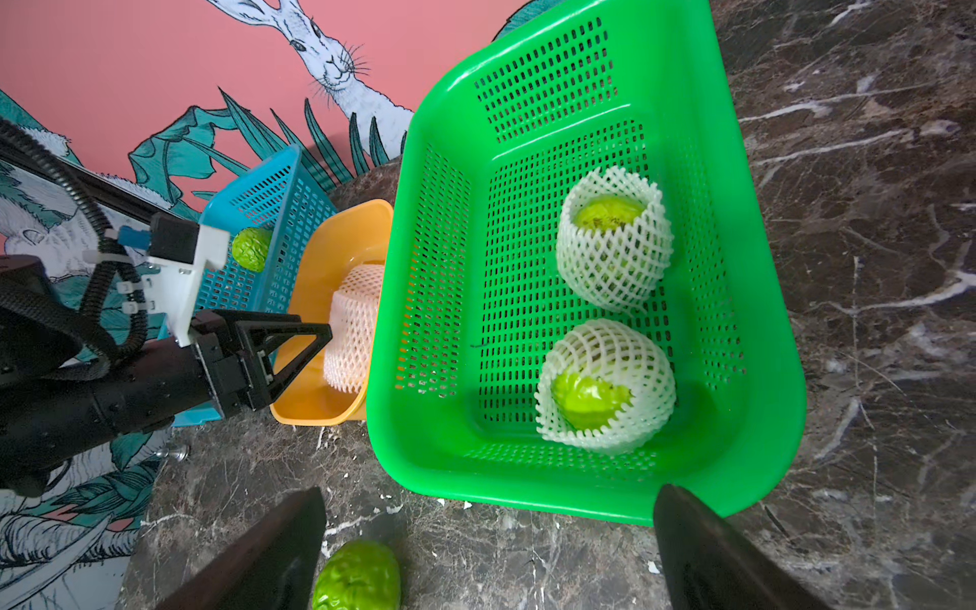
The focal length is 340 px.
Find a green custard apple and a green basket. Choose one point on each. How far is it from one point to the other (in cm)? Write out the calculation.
Green custard apple: pixel (587, 399), depth ≈ 19.4 cm
Green basket: pixel (601, 87), depth ≈ 33.9 cm
Difference across the image ≈ 26.0 cm
Depth difference = 33.9 - 19.4 = 14.5 cm
Distance = √(difference across the image² + depth difference²) = √(26.0² + 14.5²) = 29.8 cm
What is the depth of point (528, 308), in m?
0.330
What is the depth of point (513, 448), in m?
0.275
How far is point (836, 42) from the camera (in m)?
0.274
